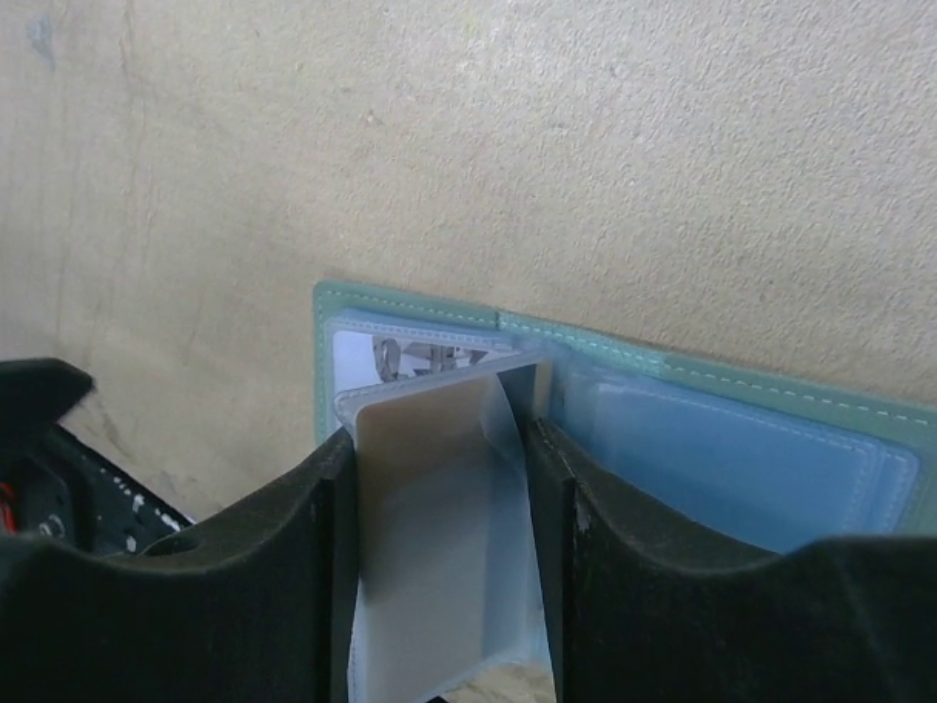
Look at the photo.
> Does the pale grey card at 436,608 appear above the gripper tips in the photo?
nope
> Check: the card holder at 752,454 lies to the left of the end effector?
nope
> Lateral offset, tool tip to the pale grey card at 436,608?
0.3 cm to the left
